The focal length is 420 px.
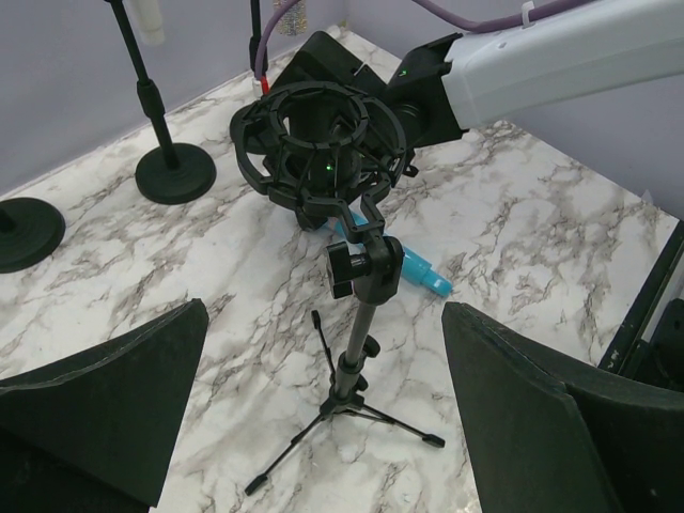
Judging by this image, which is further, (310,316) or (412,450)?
(310,316)

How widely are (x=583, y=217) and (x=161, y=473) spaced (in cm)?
66.4

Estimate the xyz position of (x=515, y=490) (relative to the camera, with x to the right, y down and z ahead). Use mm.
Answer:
(37, 50, 90)

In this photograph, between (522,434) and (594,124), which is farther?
(594,124)

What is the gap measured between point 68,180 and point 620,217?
80.8 cm

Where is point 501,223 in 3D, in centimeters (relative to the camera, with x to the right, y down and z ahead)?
(22.6, -5.4, 60.2)

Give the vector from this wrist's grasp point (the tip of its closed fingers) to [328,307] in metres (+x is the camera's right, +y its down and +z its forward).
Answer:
(-0.013, 0.036, 0.358)

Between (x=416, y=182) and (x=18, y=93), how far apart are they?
529mm

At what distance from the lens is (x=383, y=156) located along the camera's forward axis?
225 mm

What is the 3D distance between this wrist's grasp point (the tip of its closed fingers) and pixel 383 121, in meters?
0.138

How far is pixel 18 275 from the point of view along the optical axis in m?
0.495

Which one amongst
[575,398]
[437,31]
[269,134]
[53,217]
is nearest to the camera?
[575,398]

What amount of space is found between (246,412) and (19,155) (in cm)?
45.6

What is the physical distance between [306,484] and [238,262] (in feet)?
0.880

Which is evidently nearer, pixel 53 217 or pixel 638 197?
pixel 53 217

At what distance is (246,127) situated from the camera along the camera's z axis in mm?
230

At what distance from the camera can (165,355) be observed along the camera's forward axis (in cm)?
11.5

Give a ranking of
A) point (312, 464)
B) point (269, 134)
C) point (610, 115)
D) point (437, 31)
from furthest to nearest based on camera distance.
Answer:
point (437, 31) > point (610, 115) > point (312, 464) > point (269, 134)

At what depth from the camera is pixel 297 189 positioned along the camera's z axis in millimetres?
205

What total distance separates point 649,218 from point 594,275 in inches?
6.50

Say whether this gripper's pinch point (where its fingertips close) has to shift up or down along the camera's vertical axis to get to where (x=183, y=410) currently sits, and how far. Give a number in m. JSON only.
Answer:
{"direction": "down", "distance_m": 0.028}

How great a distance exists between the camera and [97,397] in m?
0.083

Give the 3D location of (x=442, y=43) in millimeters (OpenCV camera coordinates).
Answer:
(77, -170, 324)

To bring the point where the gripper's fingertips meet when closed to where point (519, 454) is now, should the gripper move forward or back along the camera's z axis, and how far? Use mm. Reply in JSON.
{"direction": "back", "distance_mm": 62}

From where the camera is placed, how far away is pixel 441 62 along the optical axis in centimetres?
30.6

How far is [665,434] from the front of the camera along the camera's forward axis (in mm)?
49

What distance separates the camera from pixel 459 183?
63.9 cm
